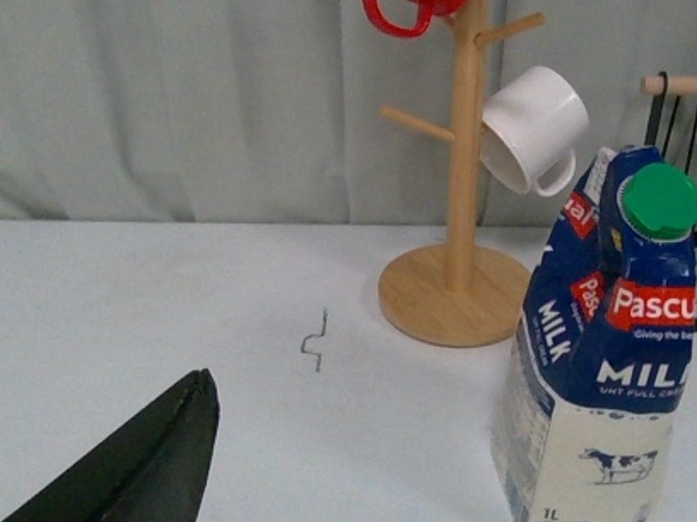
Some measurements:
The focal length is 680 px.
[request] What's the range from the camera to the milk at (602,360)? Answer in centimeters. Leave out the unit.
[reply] 27.8
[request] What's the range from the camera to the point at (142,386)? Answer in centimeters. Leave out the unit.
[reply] 49.2
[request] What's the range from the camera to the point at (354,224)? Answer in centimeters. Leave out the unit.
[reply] 65.4
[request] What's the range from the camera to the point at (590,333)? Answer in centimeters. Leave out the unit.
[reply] 28.4
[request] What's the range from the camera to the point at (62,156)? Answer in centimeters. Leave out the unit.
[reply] 62.2
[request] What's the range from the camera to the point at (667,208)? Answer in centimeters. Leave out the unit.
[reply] 25.7
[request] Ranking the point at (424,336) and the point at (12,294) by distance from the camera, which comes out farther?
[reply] point at (12,294)
